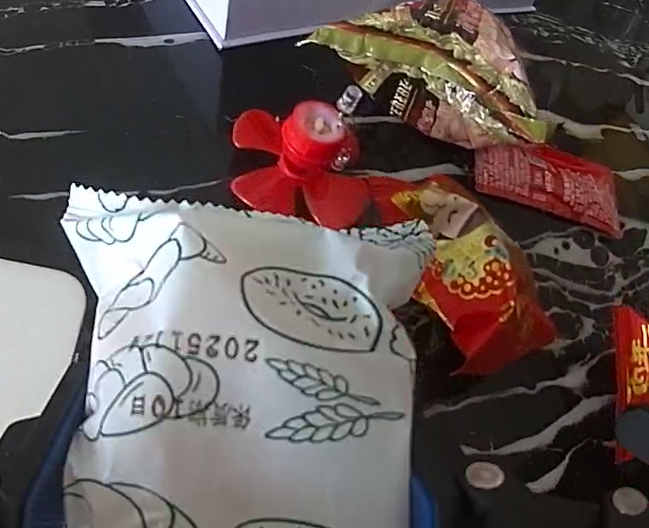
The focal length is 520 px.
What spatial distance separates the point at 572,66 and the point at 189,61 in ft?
0.75

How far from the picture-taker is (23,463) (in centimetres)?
7.1

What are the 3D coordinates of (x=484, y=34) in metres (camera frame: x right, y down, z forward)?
(0.062, -0.082, 0.173)

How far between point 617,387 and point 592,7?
1.038ft

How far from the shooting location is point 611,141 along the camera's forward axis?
25.0 cm

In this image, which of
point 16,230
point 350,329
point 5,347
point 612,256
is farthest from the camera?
point 612,256

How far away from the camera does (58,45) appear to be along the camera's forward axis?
195mm

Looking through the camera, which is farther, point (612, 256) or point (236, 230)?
point (612, 256)

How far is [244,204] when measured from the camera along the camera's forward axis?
0.17 metres

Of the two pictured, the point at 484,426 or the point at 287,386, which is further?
the point at 484,426

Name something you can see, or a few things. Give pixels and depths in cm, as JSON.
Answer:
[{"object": "red fan", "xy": [298, 163], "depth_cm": 16.6}]

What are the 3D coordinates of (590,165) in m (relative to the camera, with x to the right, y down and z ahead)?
(0.128, -0.043, 0.221)

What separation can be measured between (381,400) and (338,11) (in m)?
0.20

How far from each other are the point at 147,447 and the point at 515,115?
6.19 inches

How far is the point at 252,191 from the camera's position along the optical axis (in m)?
0.17

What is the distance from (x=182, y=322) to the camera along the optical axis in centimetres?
8.7

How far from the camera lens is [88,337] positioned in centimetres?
13.5

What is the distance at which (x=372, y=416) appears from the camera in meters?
0.09
